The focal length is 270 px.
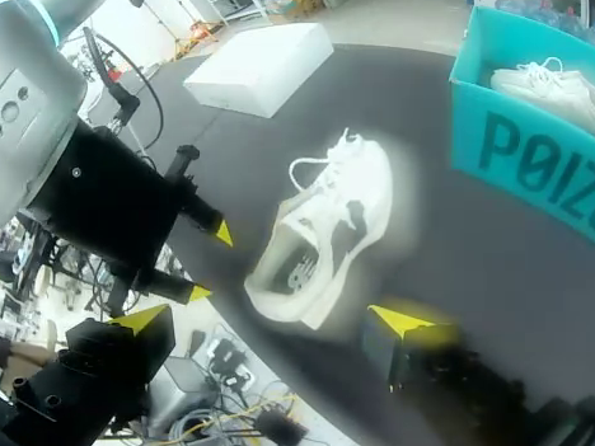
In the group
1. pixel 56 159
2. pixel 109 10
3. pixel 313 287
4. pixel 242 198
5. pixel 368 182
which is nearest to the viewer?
pixel 56 159

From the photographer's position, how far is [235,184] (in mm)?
530

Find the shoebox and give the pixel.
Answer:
(561,191)

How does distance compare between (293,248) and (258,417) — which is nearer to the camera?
(293,248)

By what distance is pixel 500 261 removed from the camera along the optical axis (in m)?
0.276

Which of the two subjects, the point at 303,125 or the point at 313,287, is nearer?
the point at 313,287

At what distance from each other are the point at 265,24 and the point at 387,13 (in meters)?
1.900

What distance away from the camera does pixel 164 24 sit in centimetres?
319.7

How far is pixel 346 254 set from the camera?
0.336 metres

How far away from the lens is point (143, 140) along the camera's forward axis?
2.945 ft

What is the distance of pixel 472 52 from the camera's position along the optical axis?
0.289 metres

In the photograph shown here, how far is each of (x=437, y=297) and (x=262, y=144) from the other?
0.448 metres

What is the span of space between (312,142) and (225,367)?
3.182 feet

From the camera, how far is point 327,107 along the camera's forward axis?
52.9 centimetres

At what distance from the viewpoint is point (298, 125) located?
53.9 centimetres

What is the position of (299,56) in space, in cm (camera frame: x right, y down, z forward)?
(1.3, -40.0, 55.8)

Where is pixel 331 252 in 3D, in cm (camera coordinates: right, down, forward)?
(3.8, 3.3, 29.8)

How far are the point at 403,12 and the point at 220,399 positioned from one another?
134.03 inches
